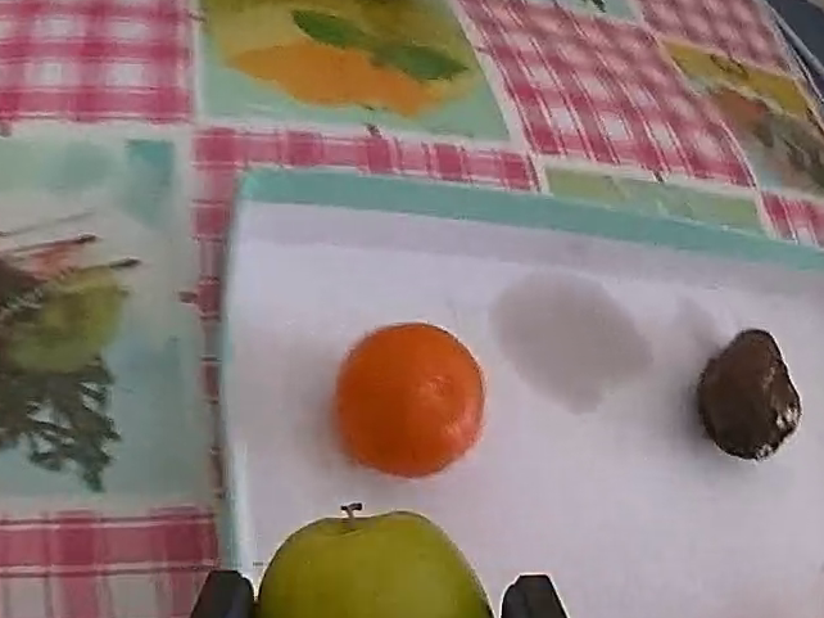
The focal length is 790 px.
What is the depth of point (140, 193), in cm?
23.1
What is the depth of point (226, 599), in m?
0.106
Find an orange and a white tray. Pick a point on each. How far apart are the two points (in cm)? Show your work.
Orange: pixel (408, 392), depth ≈ 18.9 cm
White tray: pixel (687, 560), depth ≈ 22.8 cm
Difference across the image ≈ 10.4 cm
Depth difference = 22.8 - 18.9 = 3.9 cm
Distance = √(difference across the image² + depth difference²) = √(10.4² + 3.9²) = 11.1 cm
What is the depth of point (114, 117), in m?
0.237
